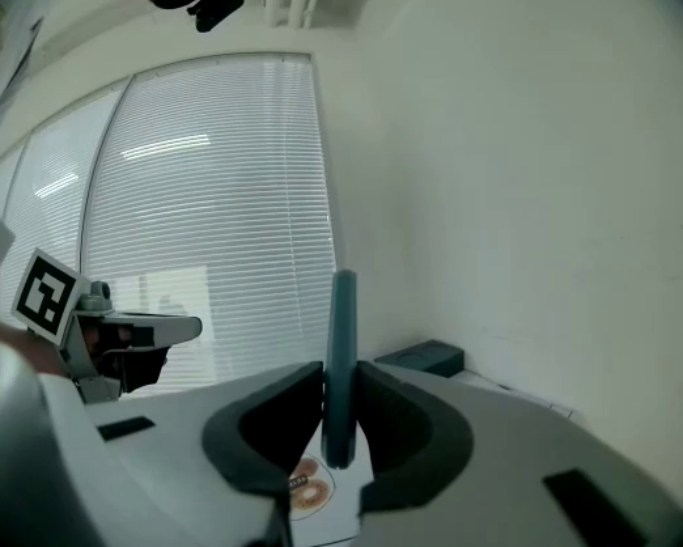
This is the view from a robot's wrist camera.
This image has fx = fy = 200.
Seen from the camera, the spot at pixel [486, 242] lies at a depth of 41.8cm.
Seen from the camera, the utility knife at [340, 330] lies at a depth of 11.1cm.
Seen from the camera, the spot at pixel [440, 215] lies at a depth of 55.2cm.
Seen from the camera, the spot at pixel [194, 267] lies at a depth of 59.7cm.
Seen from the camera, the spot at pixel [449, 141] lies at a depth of 45.3cm.
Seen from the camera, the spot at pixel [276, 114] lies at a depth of 69.5cm.
